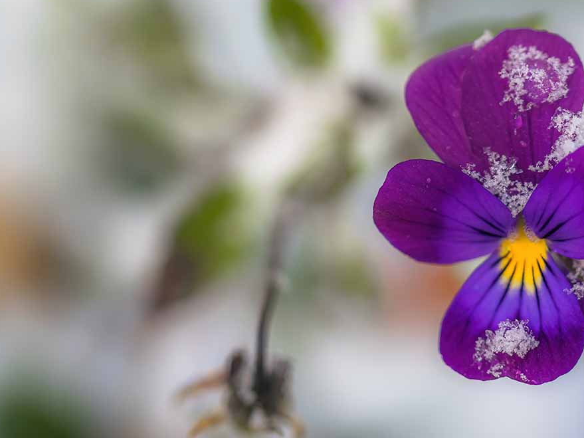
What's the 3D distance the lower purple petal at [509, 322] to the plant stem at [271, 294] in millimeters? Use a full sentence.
The estimated distance from the plant stem at [271, 294] to the lower purple petal at [509, 322] is 31 millimetres.
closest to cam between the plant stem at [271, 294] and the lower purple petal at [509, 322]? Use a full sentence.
Between the plant stem at [271, 294] and the lower purple petal at [509, 322], the one that comes first in depth is the lower purple petal.
